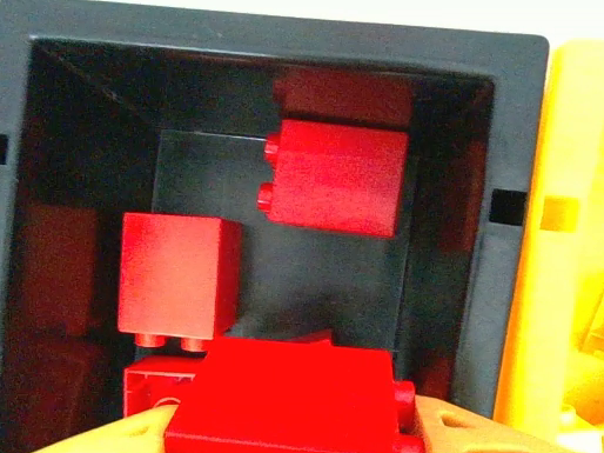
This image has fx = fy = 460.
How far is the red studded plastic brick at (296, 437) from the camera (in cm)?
7.3
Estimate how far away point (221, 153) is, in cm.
17.4
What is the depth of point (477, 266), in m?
0.10
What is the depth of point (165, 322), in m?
0.14
